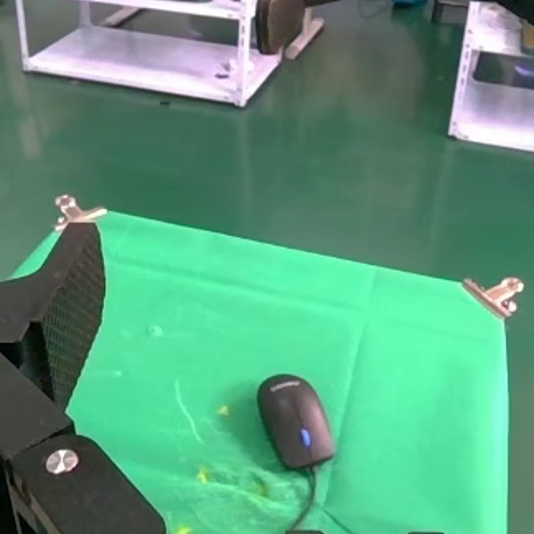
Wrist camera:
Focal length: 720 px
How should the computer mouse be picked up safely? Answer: Grip its sides gently, without pulling the cable.
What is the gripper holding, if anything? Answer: Nothing visible.
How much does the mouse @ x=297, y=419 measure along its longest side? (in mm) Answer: 93 millimetres
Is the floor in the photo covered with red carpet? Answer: No, the floor is smooth and green.
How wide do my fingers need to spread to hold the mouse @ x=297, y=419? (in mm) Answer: 57 millimetres
